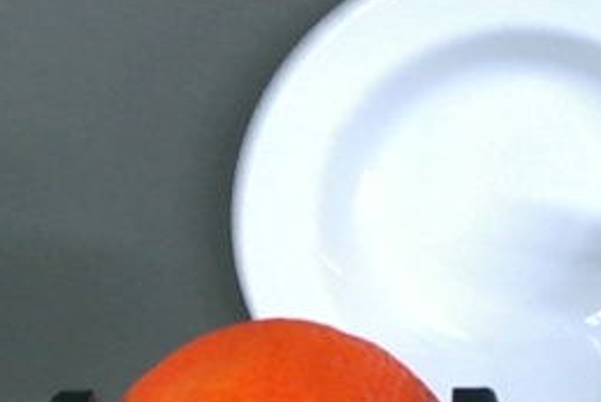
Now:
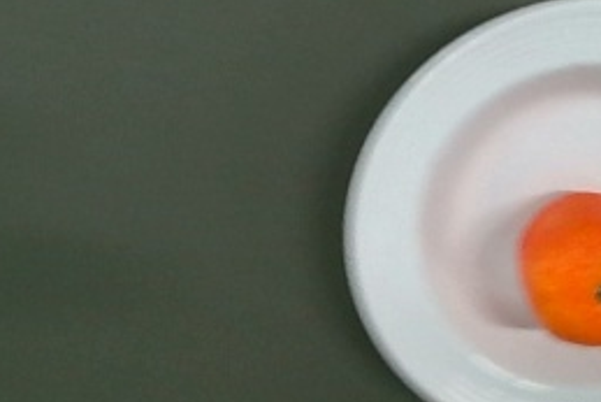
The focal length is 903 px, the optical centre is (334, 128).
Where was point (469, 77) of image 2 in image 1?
[380, 29]
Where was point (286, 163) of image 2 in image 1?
[175, 128]
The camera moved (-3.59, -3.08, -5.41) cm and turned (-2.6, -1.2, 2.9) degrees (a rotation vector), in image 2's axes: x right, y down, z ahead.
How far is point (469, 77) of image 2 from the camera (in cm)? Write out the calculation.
Same point in image 1: (380, 29)
Lens distortion: small
Without the rotation = (380, 29) rotated by (2.6, 1.2, -2.9) degrees = (393, -16)
Shift in y = -16 - 77 = -93 px
Pixels from centre = -16 - 128 = -144 px
Depth = (focal length * move down - pixels from centre * move ahead) / shift = (903 * (-3.08) - (-144) * (-5.41)) / (-93) = (-2781.24 - 779.04) / (-93) = -3560.28 / (-93) = 38.3 cm
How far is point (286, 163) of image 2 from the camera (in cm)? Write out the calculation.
Same point in image 1: (175, 128)
Lens distortion: small
Without the rotation = (175, 128) rotated by (2.6, 1.2, -2.9) degrees = (193, 95)
Shift in x = 193 - 286 = -93 px
Pixels from centre = 193 - 334 = -141 px
Depth = (focal length * move right - pixels from centre * move ahead) / shift = (903 * (-3.59) - (-141) * (-5.41)) / (-93) = (-3241.77 - 762.81) / (-93) = -4004.58 / (-93) = 43.1 cm
